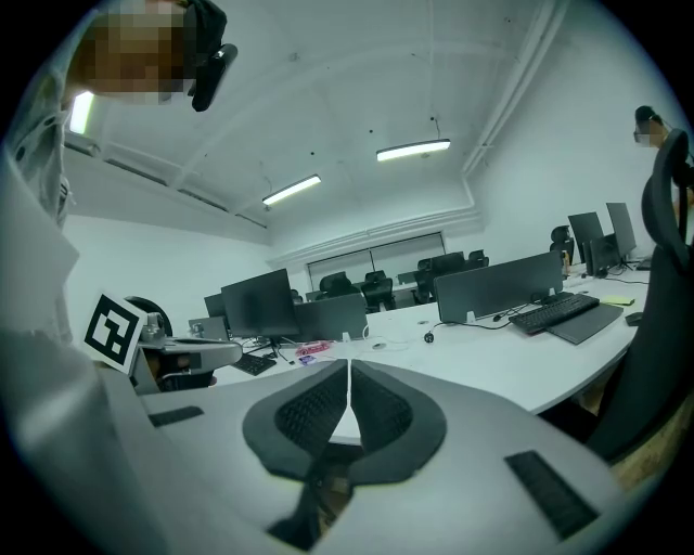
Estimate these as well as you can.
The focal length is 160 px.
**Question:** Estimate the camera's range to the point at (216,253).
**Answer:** 2.7 m

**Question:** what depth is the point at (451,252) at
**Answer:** 3.4 m

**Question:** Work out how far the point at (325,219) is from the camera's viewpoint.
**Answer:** 3.8 m

